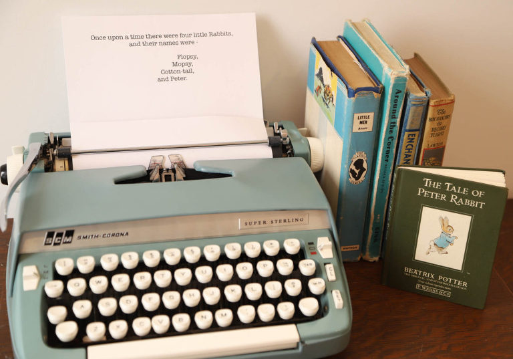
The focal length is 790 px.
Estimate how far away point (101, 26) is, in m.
0.87
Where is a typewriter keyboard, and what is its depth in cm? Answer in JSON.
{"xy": [182, 292], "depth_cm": 75.1}
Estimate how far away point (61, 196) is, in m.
0.77
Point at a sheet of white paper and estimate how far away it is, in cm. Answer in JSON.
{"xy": [162, 79], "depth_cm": 88.6}
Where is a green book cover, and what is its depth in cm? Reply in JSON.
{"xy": [444, 232], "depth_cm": 81.2}
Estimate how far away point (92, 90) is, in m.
0.87
